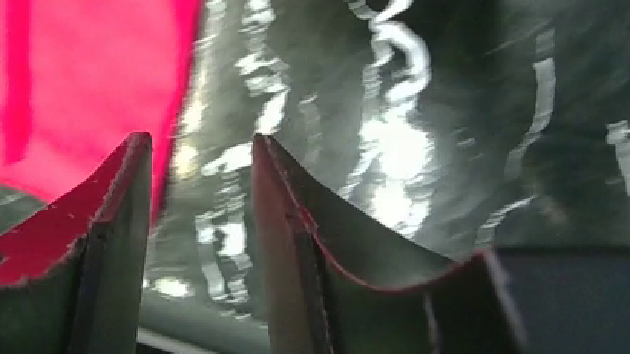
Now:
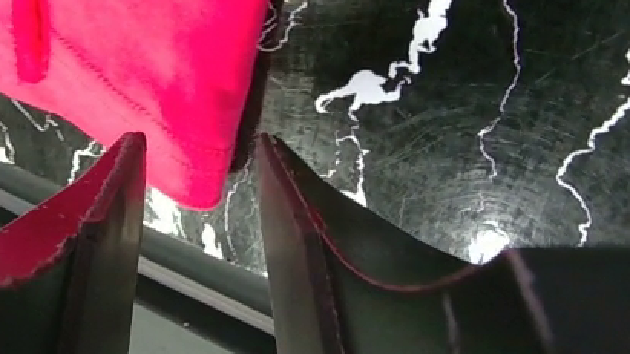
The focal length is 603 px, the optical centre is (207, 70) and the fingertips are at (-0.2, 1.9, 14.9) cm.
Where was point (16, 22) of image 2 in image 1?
[6, 121]
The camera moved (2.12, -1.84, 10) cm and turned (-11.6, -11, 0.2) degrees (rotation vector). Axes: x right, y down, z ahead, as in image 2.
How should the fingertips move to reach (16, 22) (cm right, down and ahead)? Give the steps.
Match in image 1: (6, 121)
Lens distortion: small
With the camera's turn undone = (6, 121) rotated by (11.6, 11, -0.2) degrees = (128, -1)
Parallax in x = 128 - 16 = 112 px
Pixels from centre = 128 - 207 = -79 px
Depth = (focal length × move right - pixels from centre × move ahead) / parallax = (603 × 2.12 - (-79) × 10) / 112 = (1278.36 - (-790)) / 112 = 2068.36 / 112 = 18.5 cm
Right of the camera = (x - centre x) × depth / focal length = (16 - 207) × 18.5 / 603 = -5.9 cm
Down from the camera = (y - centre y) × depth / focal length = (22 - 70) × 18.5 / 603 = -1.5 cm
Offset = (right, down, depth) - fingertips = (-5.9, -1.5, 18.5) - (-0.2, 1.9, 14.9) = (-5.7, -3.4, 3.6) cm
Between the fingers? no
